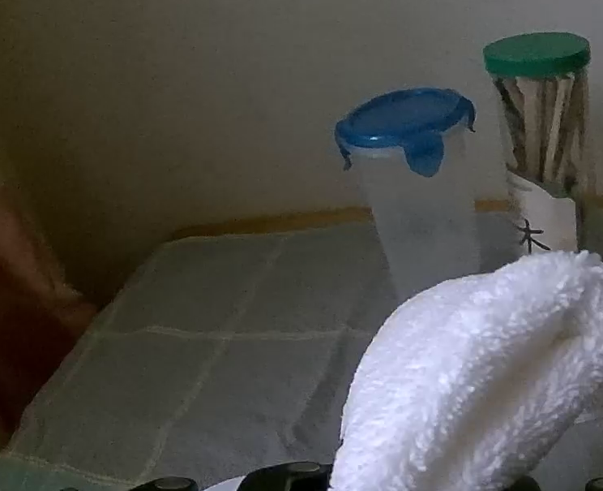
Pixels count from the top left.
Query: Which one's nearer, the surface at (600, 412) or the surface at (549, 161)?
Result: the surface at (600, 412)
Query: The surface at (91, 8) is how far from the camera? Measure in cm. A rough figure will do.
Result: 58 cm
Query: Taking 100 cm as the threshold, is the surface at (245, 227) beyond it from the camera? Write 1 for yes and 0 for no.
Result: 0
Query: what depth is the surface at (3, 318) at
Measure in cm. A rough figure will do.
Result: 60 cm
